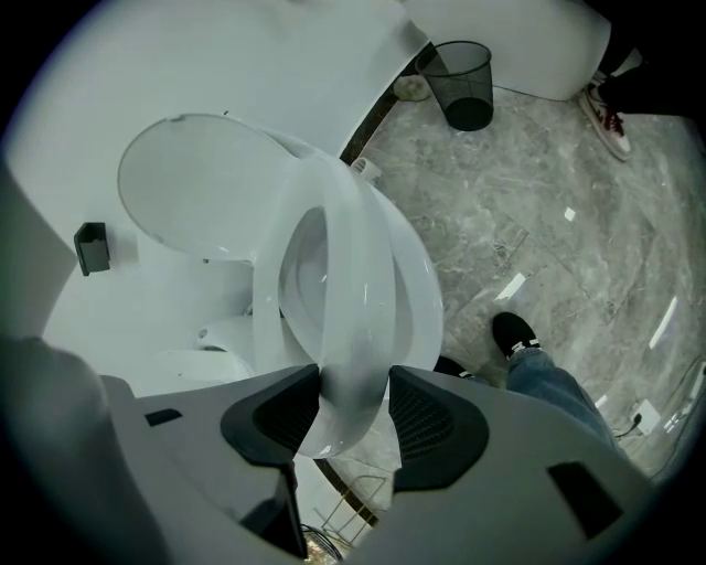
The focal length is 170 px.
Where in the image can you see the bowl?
(425, 297)

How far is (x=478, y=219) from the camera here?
0.436 metres

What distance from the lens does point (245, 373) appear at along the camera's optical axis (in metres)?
0.588

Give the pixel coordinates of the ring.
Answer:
(359,276)

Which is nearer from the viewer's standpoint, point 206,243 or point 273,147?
point 273,147

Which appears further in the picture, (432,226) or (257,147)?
(432,226)

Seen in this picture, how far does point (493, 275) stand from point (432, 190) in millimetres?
357

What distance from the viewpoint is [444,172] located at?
0.484 m

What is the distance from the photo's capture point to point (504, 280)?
1.310 feet

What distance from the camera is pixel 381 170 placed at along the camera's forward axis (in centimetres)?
64.1

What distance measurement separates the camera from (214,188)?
0.282 m

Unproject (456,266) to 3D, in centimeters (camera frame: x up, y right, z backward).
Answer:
(6.3, 33.2, -49.2)

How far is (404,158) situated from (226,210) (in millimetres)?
667

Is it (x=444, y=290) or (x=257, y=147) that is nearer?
(x=257, y=147)

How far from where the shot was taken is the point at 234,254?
1.341 ft

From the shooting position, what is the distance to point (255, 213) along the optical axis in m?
0.366

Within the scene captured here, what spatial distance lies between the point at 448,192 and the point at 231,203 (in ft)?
2.159

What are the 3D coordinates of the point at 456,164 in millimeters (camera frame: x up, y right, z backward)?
(426, 357, -454)

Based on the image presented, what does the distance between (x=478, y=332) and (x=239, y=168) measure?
0.794m
